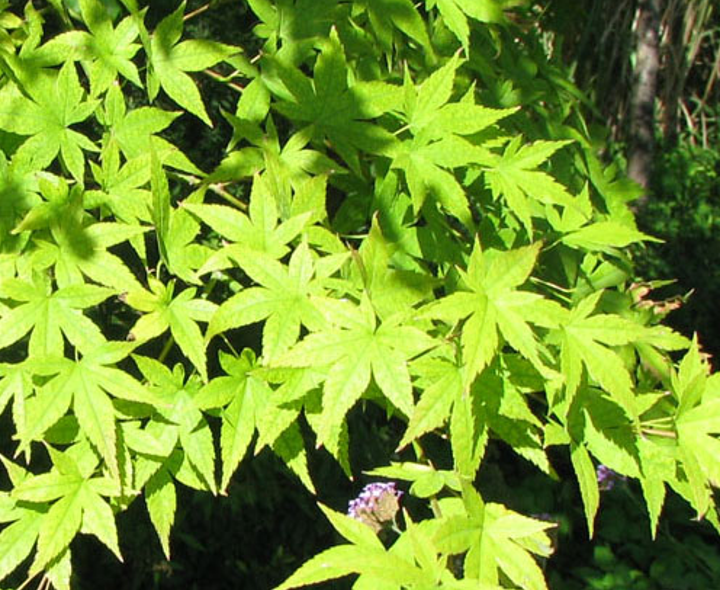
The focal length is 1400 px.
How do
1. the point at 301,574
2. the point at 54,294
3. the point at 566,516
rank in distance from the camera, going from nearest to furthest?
1. the point at 301,574
2. the point at 54,294
3. the point at 566,516

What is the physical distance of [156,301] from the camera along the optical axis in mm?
1346

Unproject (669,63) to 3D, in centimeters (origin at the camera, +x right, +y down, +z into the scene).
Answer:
(131, -99, 609)

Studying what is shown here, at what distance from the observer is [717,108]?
20.6 feet

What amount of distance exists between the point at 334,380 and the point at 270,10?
0.48 meters

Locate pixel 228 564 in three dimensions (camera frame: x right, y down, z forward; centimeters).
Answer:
(-31, 64, 331)

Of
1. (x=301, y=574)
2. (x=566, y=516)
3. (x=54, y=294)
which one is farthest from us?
(x=566, y=516)

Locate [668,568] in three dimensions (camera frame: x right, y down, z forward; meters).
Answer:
(0.78, 0.70, 3.67)

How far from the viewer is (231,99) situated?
4.21 meters

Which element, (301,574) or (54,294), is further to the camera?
(54,294)

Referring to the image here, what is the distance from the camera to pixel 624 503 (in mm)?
3962

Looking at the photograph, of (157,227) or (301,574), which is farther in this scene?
(157,227)

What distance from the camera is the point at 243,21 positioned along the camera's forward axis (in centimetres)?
407

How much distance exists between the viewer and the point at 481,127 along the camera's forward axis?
4.57ft

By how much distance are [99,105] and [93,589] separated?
1952 millimetres

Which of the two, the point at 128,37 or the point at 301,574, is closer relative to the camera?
the point at 301,574

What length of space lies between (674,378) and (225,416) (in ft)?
1.45

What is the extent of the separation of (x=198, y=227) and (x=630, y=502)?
105 inches

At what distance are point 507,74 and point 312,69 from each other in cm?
33

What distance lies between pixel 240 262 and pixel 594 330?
331mm

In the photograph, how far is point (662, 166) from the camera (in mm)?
5477

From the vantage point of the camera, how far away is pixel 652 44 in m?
4.53

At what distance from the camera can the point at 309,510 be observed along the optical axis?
3.42 m
